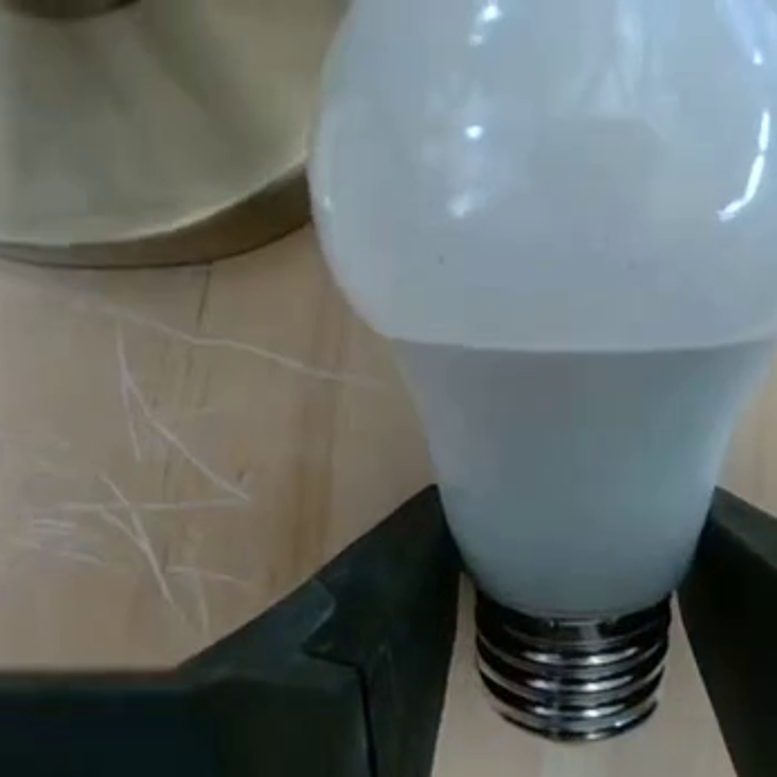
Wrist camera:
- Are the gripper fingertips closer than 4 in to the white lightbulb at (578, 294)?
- yep
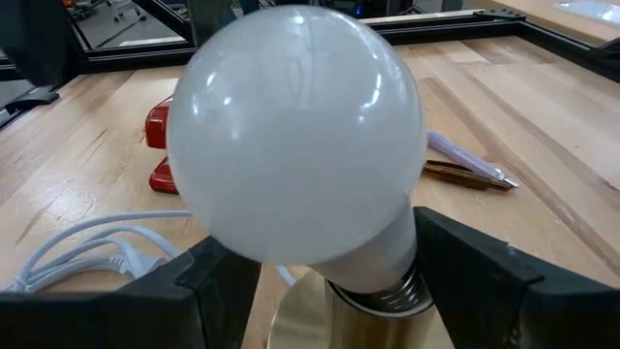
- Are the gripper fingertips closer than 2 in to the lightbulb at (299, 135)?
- nope
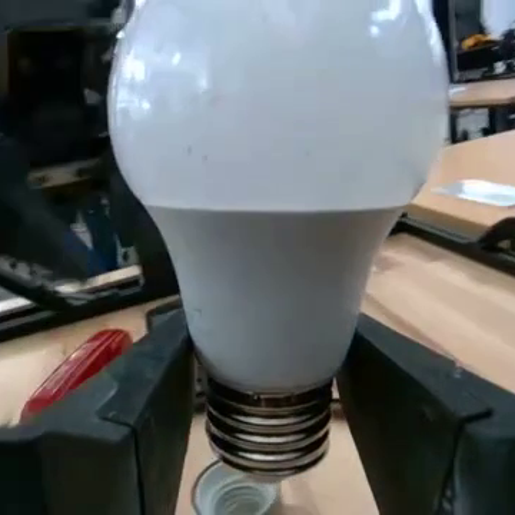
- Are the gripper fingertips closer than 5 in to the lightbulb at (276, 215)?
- yep
